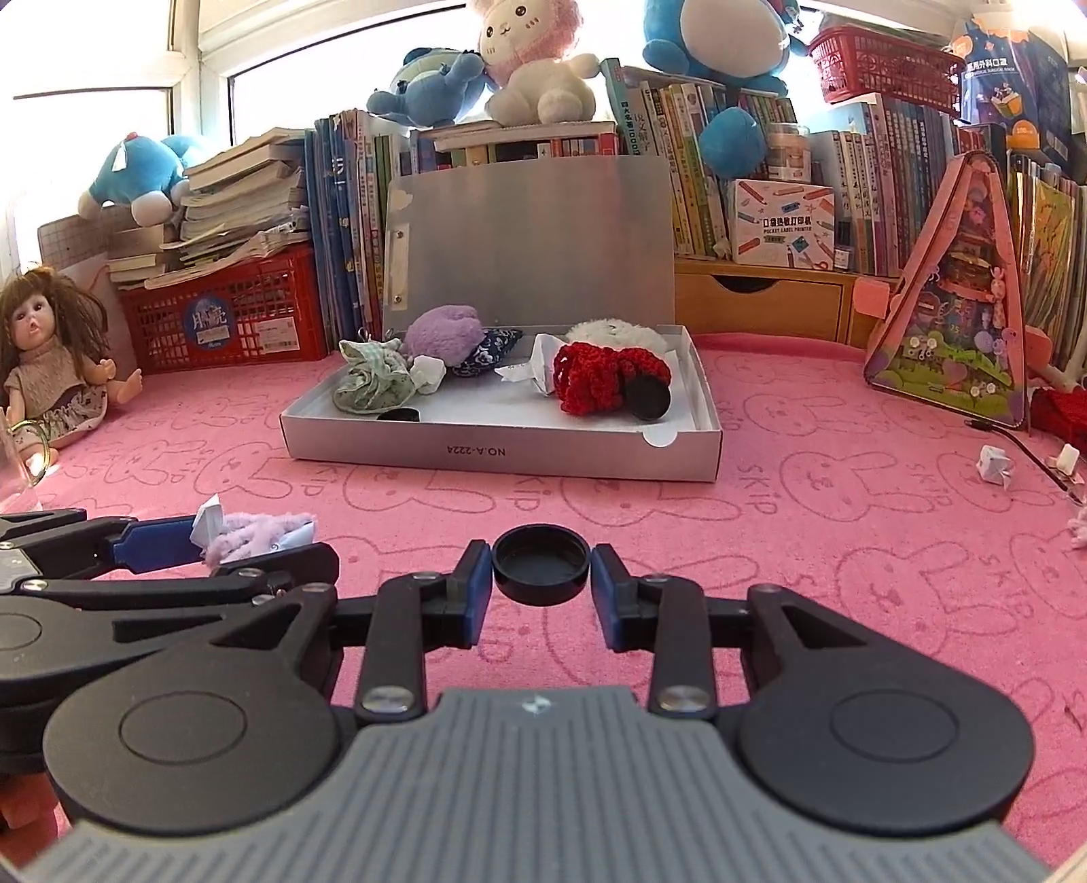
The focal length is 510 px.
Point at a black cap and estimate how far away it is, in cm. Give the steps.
Position in the image: (647, 397)
Endpoints: (647, 374), (647, 420)
Size in the image = 420 - 374 = 46 px
True size ≈ 3.4 cm
Distance = focal length * true size / size in the image = 510 * 3.4 / 46 = 37.7 cm
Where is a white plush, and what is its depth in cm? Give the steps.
Position in the image: (598, 329)
Endpoints: (573, 327), (666, 342)
Size in the image = sqrt((666 - 573)^2 + (342 - 327)^2) = 94 px
True size ≈ 8.5 cm
Distance = focal length * true size / size in the image = 510 * 8.5 / 94 = 46.1 cm
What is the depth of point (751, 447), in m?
0.330
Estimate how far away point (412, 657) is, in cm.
6.7
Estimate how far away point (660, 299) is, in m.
0.486
